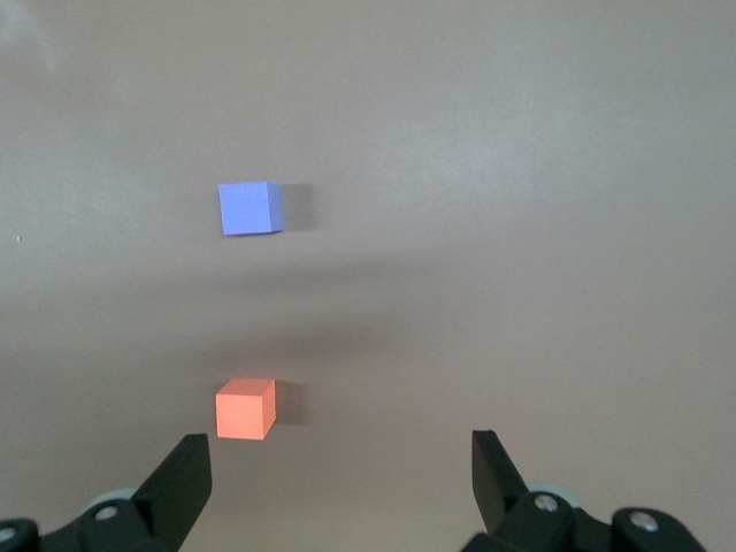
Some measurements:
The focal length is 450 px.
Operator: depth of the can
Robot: I don't see a can.
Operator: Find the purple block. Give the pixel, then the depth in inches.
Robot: (x=250, y=208), 20.8 inches
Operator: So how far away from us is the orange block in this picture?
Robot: 22.5 inches
